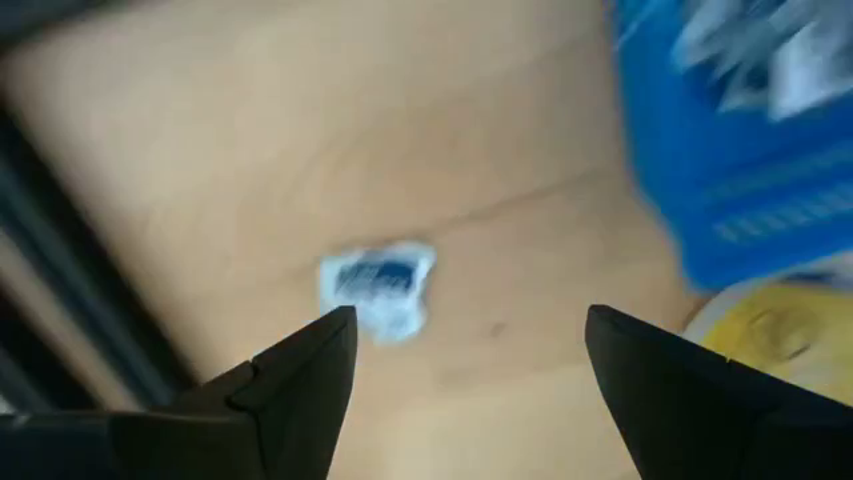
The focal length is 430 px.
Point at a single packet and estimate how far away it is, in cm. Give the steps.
Location: (376, 283)
Edge pixels: (319, 292), (423, 292)
Size in pixels = 423 - 319 = 104 px
True size ~ 4.7 cm
Depth = focal length * true size / size in pixels = 430 * 4.7 / 104 = 19.4 cm
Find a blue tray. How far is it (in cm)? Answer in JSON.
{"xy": [747, 160], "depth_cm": 17.1}
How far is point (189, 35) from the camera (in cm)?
15.4
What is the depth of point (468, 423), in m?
0.226
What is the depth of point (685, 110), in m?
0.164
